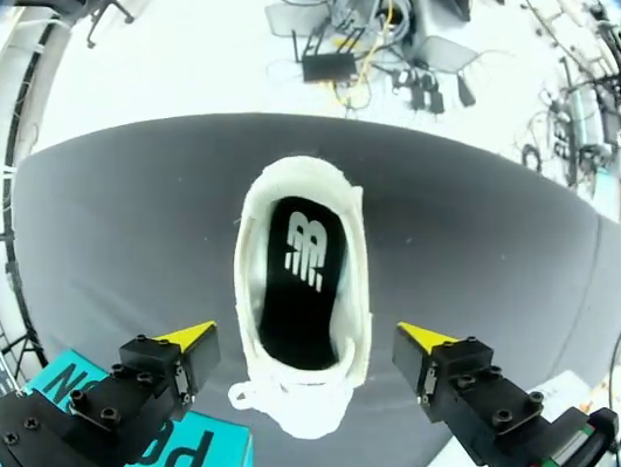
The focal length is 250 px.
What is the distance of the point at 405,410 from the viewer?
0.26 metres

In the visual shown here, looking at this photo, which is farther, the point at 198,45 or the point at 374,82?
the point at 198,45

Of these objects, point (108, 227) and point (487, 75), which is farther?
point (487, 75)

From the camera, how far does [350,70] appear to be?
75.8 cm

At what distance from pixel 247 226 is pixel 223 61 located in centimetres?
111.9

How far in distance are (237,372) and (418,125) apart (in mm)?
940

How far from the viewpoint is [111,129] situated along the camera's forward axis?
0.21 meters

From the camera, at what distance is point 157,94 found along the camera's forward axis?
89.5cm

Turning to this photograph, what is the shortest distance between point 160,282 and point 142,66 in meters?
1.35

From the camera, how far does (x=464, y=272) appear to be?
0.23 meters

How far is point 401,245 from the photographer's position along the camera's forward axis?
224 millimetres

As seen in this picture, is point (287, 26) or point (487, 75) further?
point (487, 75)

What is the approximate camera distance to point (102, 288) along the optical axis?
240 mm

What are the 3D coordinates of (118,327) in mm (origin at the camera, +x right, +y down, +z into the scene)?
(-267, 129, 249)

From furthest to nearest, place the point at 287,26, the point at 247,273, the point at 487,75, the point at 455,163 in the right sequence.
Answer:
the point at 487,75 > the point at 287,26 > the point at 455,163 > the point at 247,273

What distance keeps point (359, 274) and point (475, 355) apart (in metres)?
0.08

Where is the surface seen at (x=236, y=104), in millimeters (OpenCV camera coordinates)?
(-308, -543, 908)

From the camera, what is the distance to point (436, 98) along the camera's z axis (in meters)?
0.74

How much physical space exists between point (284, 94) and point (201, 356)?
0.92 metres

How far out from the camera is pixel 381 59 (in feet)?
2.47

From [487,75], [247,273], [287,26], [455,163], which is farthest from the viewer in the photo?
[487,75]

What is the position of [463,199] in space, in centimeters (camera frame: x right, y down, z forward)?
(15.6, -3.5, 21.6)

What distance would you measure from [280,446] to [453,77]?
127.5 centimetres
